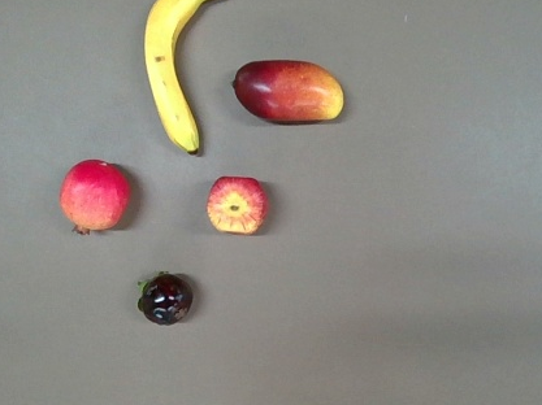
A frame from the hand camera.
Since the banana won't move, the red fruit located at 94,195 must go to the right in the image to meet it.
The way the banana must go, vertically in the frame, to land at the red fruit located at 94,195 is down.
Horizontal move in the image needed to bring the red fruit located at 94,195 to the small red-and-yellow apple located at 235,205: right.
The dark fruit located at 167,296 reaches the red fruit located at 94,195 after moving, by the camera's directions, 0.072 metres left, 0.112 metres up and 0.034 metres back.
